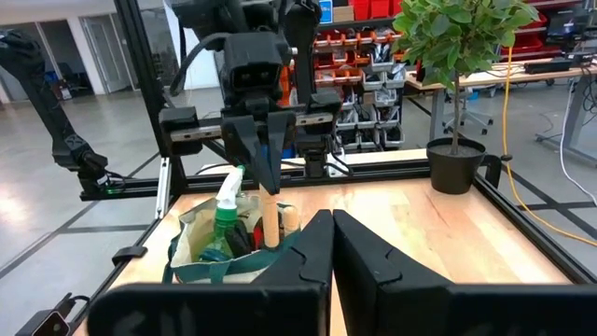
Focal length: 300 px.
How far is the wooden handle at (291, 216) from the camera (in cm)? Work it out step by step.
True size ≈ 3.2 cm
Endpoints: (291, 206), (291, 232)
Apparent size = 232 - 206 = 26 px
Distance = focal length × true size / apparent size = 300 × 3.2 / 26 = 36.9 cm
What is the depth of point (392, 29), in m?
2.174
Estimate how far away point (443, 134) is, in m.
2.807
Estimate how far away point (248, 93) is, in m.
0.305
